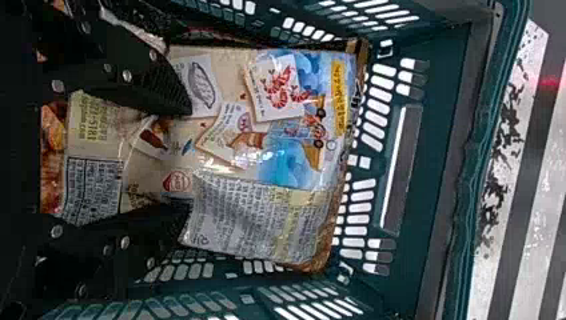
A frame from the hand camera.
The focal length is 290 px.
Input: Guess how far pixel (517,82) is from the lens. Report lengths in feet. No need to be exact. Format: JSON
Output: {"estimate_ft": 6}
Input: Length of the straight line joining pixel (521,131) and pixel (547,35) (feet)? No need to be exact. Format: JSON
Output: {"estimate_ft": 2}
Input: Report the depth value at pixel (506,302). Report lengths in feet. No need to be exact. Format: JSON
Output: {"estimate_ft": 7}
